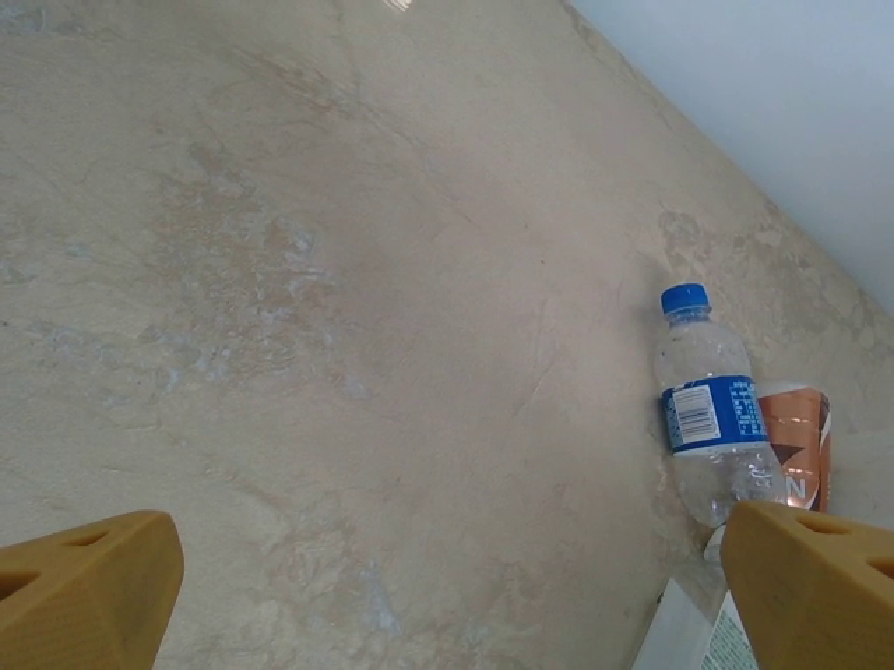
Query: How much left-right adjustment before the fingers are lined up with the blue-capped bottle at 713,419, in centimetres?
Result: 16.4 centimetres right
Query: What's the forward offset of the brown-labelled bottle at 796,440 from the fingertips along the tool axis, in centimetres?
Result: ~21.9 centimetres
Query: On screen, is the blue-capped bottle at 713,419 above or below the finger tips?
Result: Above
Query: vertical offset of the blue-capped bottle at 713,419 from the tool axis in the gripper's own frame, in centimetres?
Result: 12.1 centimetres down
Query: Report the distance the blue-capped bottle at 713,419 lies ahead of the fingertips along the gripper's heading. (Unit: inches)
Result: ~8.1 inches
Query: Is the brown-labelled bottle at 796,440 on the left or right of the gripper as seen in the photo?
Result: Right
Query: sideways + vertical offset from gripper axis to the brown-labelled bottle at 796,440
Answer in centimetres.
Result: 23.1 centimetres right; 14.8 centimetres down
